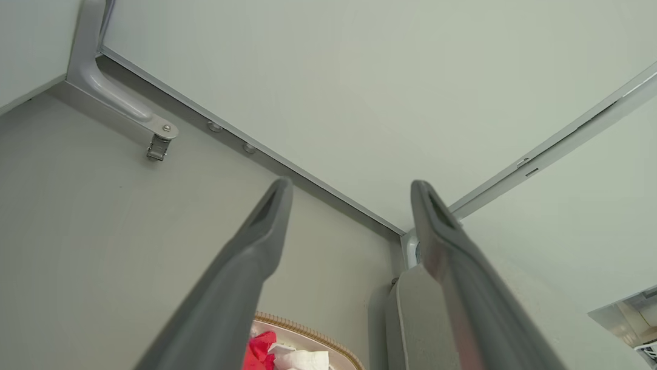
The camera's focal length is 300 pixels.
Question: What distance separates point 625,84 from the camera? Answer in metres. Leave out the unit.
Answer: 0.633

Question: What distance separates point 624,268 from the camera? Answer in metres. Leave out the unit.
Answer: 1.029

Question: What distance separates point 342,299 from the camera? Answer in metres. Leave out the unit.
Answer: 0.765

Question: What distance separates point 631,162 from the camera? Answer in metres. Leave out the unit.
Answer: 0.751

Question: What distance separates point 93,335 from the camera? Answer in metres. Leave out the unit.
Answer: 0.426

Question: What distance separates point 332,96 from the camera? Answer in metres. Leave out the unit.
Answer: 0.717

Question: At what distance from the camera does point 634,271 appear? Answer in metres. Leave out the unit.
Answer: 1.037

